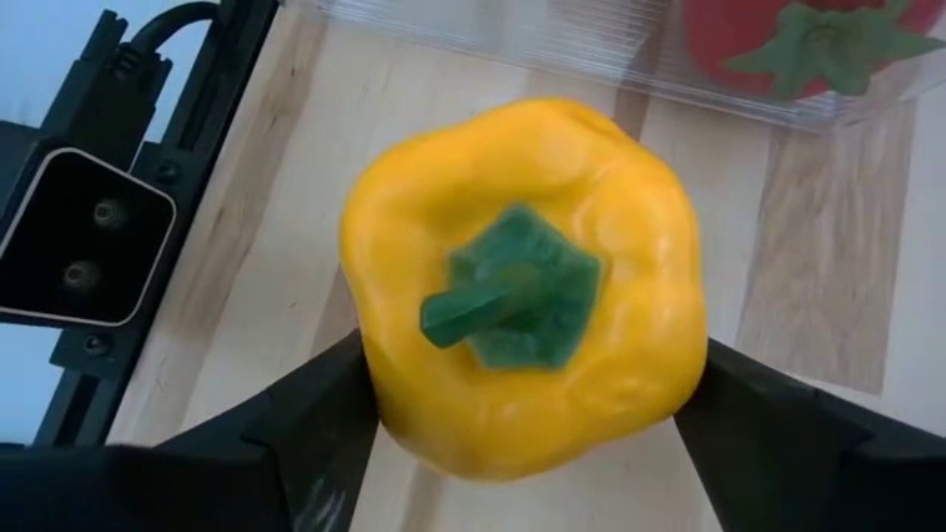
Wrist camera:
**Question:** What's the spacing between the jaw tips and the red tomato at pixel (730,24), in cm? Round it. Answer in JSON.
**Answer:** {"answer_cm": 11}

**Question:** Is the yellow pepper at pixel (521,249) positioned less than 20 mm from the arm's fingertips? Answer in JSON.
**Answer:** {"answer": false}

